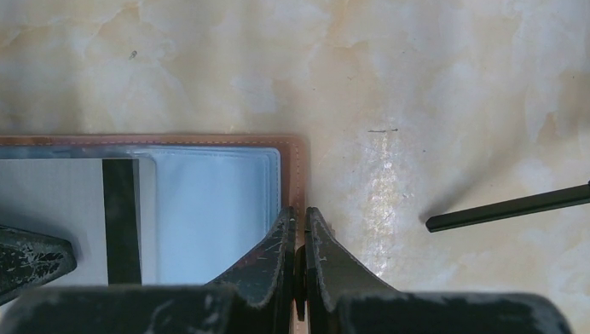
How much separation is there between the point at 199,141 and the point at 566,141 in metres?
0.158

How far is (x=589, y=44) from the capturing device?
14.7cm

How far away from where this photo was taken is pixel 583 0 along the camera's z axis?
0.144 meters

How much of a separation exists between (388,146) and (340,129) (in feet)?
0.071

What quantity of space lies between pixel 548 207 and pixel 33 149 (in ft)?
0.660

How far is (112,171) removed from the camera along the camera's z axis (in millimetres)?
147

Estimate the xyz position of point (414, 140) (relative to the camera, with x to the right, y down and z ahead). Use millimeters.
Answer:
(51, -11, 154)

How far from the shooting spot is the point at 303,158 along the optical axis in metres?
0.155

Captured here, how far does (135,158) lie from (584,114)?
0.190 m

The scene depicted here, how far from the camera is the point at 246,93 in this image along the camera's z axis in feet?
0.492

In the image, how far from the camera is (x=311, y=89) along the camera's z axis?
0.150 meters

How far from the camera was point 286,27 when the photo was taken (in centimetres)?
14.5

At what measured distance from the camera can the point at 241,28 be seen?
14.6 centimetres

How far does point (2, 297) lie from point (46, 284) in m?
0.014

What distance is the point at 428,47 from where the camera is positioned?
0.147 meters

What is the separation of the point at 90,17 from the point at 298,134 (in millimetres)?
92

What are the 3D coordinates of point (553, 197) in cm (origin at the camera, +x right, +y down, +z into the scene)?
(9.5, 1.1, 12.9)

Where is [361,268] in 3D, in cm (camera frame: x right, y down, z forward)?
(1.6, 2.4, 8.6)
